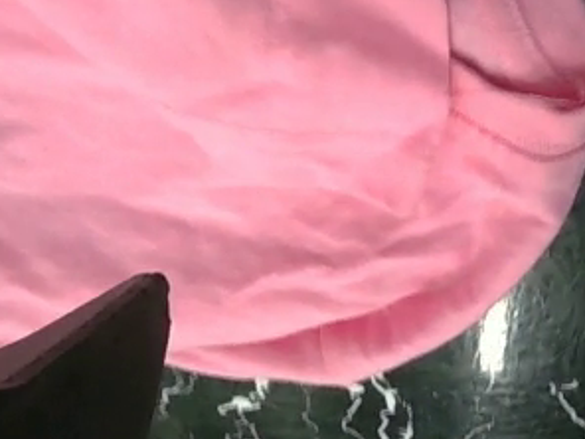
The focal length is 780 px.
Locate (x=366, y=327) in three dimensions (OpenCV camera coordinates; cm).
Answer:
(2.5, 3.6, 26.0)

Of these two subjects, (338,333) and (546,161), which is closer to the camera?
(546,161)

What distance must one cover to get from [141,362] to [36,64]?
12.4cm

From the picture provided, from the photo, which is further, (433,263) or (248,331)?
(248,331)

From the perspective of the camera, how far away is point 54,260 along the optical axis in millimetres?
280

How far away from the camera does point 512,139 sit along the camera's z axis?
0.200 m

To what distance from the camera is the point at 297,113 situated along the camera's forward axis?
21.0 cm

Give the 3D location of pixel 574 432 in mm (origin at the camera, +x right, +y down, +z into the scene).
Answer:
(115, 87, 308)

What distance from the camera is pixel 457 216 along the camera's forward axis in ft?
0.744

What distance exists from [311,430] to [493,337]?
4.43 inches

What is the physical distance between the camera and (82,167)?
254mm

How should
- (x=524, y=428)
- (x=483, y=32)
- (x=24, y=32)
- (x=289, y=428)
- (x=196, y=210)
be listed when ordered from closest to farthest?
(x=483, y=32), (x=24, y=32), (x=196, y=210), (x=524, y=428), (x=289, y=428)

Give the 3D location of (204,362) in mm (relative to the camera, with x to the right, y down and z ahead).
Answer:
(-31, 52, 291)

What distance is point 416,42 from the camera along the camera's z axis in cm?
18.9

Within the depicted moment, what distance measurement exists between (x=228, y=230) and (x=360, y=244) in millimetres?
44

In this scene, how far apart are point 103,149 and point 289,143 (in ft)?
0.201

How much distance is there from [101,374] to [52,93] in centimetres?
13.6

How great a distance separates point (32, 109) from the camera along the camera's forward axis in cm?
24.3

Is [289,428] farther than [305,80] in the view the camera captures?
Yes

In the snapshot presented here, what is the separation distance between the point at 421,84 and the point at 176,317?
131 millimetres

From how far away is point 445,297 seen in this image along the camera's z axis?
0.799 feet

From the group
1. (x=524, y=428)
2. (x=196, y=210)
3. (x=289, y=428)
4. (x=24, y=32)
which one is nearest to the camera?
(x=24, y=32)

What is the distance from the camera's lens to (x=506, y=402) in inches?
11.92
